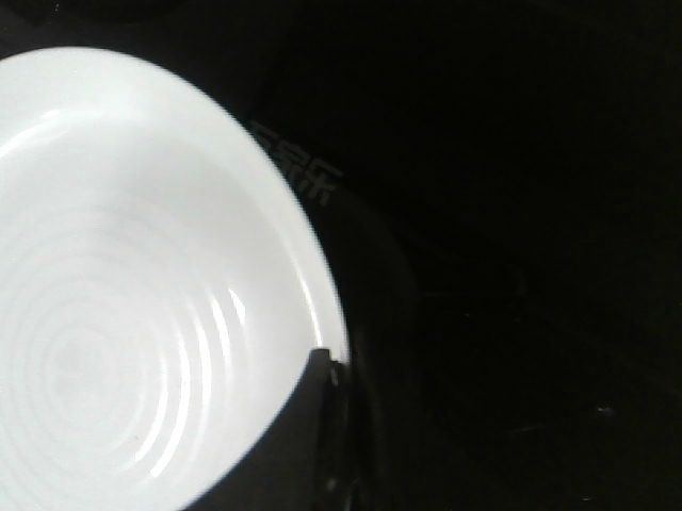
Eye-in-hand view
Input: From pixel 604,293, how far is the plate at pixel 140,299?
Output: 14.3 cm
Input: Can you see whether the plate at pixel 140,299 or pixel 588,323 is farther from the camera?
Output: Pixel 588,323
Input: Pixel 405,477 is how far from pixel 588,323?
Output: 12.9 cm
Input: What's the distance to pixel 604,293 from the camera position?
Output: 17.2 cm
